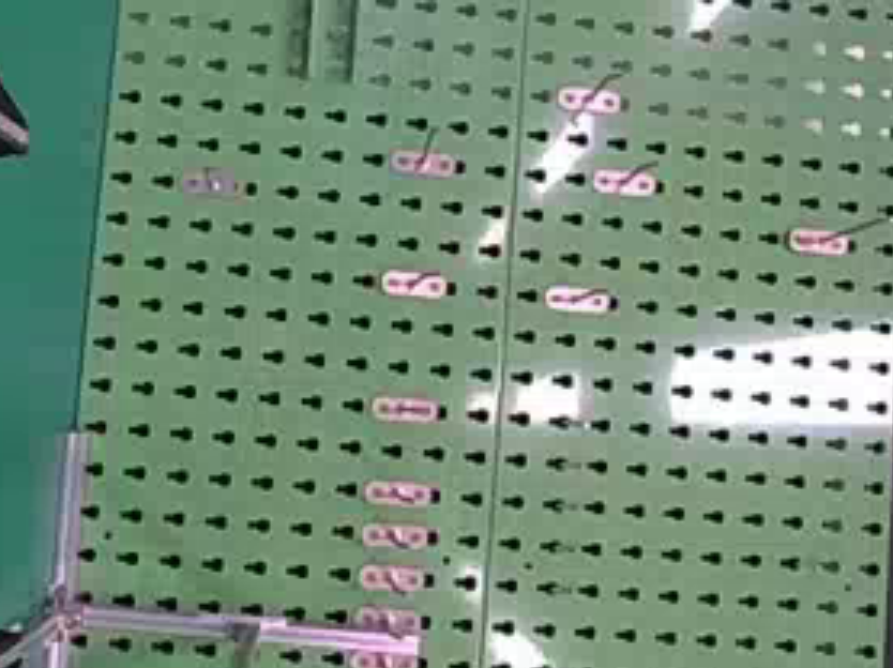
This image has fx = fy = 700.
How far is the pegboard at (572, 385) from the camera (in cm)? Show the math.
Actual size ≈ 98.1 cm
Edge pixels: (85, 385), (891, 385)
Size in the image = 891 − 85 = 806 px
Distance from the camera = focal length × actual size / size in the image = 700 × 98.1 / 806 = 85.2 cm
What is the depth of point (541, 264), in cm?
83.3
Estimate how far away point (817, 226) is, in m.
0.85
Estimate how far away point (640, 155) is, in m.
0.85
